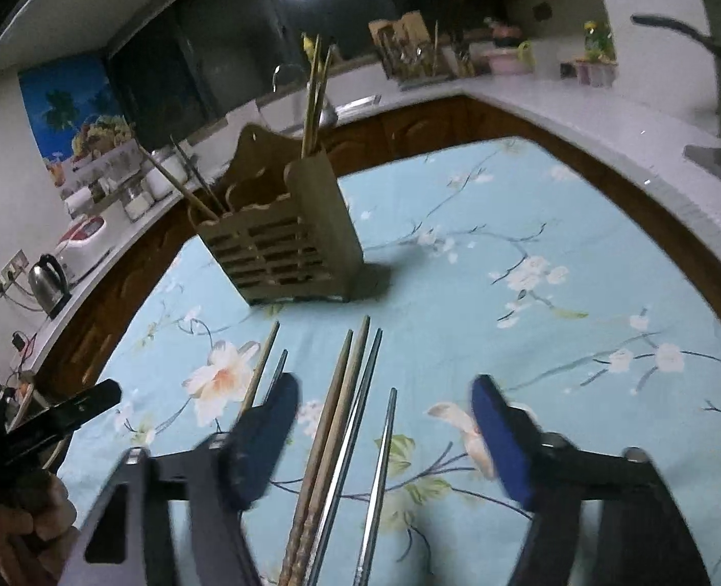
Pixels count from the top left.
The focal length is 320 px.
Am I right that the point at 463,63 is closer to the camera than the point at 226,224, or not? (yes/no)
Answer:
no
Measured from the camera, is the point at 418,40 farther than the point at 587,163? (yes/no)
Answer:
yes
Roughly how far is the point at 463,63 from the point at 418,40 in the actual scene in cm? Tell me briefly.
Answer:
It's about 25.0 cm.
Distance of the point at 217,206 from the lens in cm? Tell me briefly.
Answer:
Roughly 31.2 cm from the viewpoint.
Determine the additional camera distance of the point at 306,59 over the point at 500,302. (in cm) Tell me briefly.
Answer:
About 125.8 cm further away.
